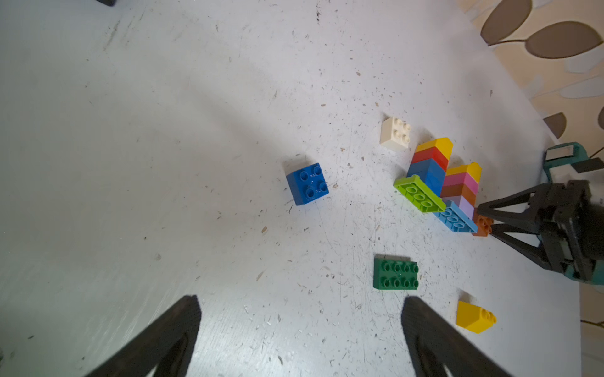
The long green lego brick at (x=410, y=186) has a depth from the camera of 266 millimetres.
In reality, the blue square brick at (x=307, y=179) is 35 millimetres wide.
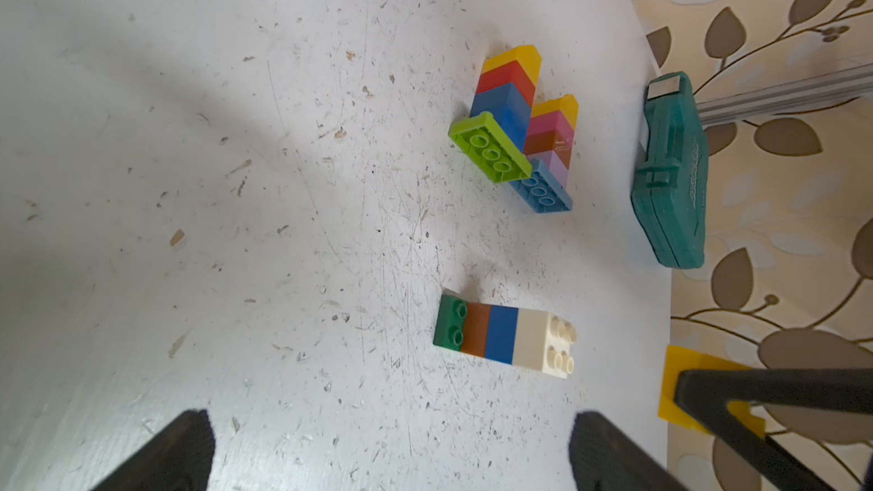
The white lego brick at (x=544, y=333) has a depth from the camera of 207 millimetres.
In reality, the white lego brick at (x=544, y=333) is 34 millimetres wide.
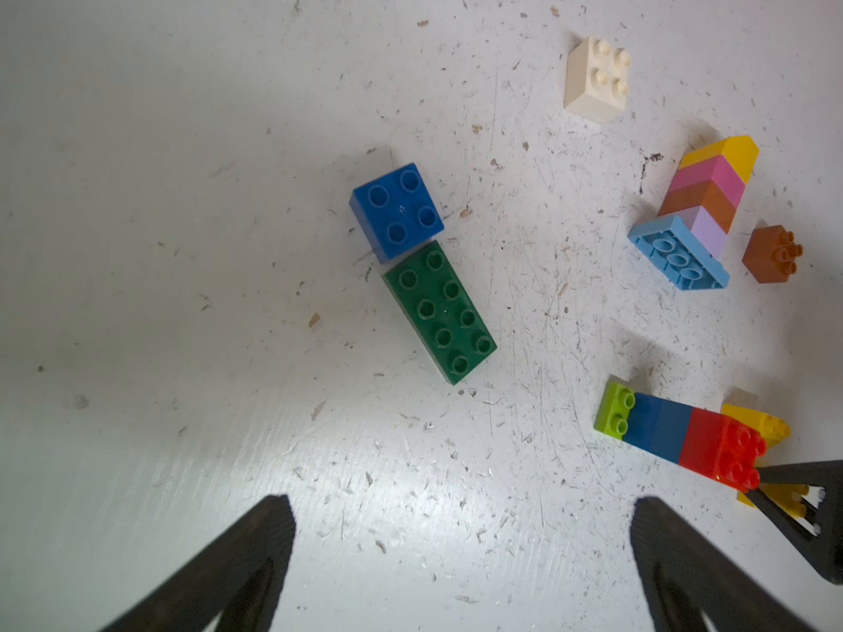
The blue brick at (x=392, y=205) has a depth from the camera of 157 millimetres.
In reality, the blue brick at (x=392, y=205) is 34 millimetres wide.
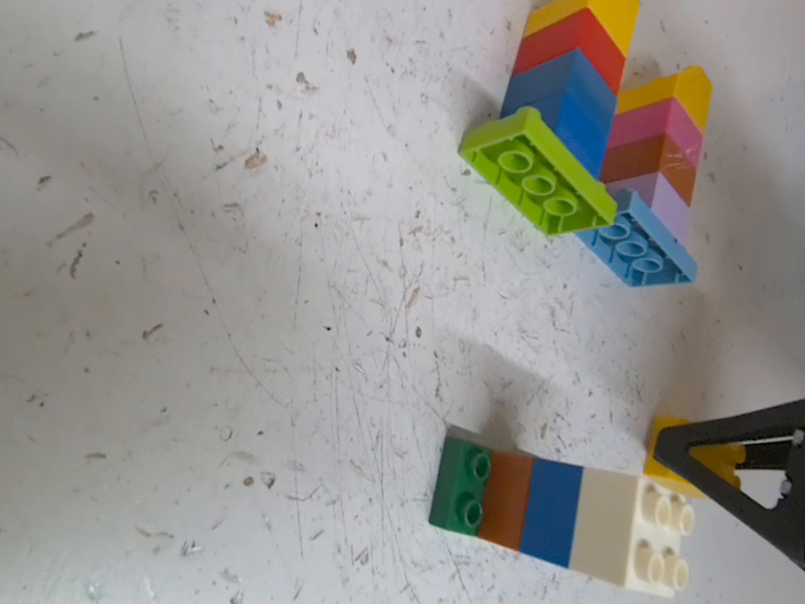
The blue brick at (x=553, y=488) has a depth from the camera of 202 millimetres.
